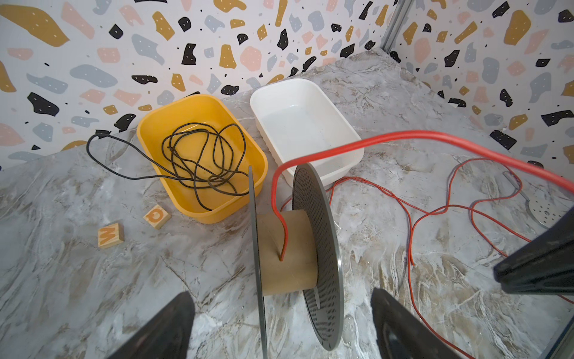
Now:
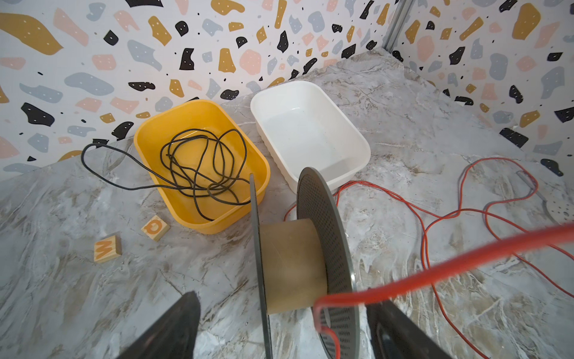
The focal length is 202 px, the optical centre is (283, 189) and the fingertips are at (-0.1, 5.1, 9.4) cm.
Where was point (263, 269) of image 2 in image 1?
[259, 256]
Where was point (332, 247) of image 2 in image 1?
[325, 237]
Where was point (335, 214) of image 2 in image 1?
[326, 205]
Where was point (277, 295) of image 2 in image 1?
[272, 279]
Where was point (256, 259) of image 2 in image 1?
[253, 247]
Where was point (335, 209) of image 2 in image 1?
[327, 201]
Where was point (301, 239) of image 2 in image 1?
[295, 228]
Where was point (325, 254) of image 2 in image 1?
[317, 244]
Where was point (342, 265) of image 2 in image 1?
[332, 254]
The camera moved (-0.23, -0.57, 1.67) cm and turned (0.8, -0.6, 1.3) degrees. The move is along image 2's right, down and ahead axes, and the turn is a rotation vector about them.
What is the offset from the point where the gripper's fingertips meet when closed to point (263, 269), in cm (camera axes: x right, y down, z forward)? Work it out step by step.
In image 1: (259, 256)
Lens distortion: small
Without the rotation = (259, 256) rotated by (-0.8, 0.6, -1.3) degrees = (263, 260)
Shift in y = 260 - 269 = -9 px, too small to triangulate
Estimated depth ≈ 18.6 cm
Right of the camera ≈ -1.9 cm
Down from the camera ≈ 6.9 cm
Offset = (right, down, depth) - fingertips = (-1.9, 6.9, 18.6) - (-0.1, 5.1, 9.4) = (-1.8, 1.8, 9.2) cm
Would the fingertips close on that exact spot? no
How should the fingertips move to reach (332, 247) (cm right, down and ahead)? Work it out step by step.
In image 1: (325, 237)
Lens distortion: small
Without the rotation = (325, 237) rotated by (-0.8, 0.6, -1.3) degrees = (328, 239)
Shift in y = 239 - 247 = -8 px, too small to triangulate
Estimated depth ≈ 16.7 cm
Right of the camera ≈ 4.1 cm
Down from the camera ≈ 4.5 cm
Offset = (right, down, depth) - fingertips = (4.1, 4.5, 16.7) - (-0.1, 5.1, 9.4) = (4.2, -0.6, 7.3) cm
Would the fingertips close on that exact spot? no
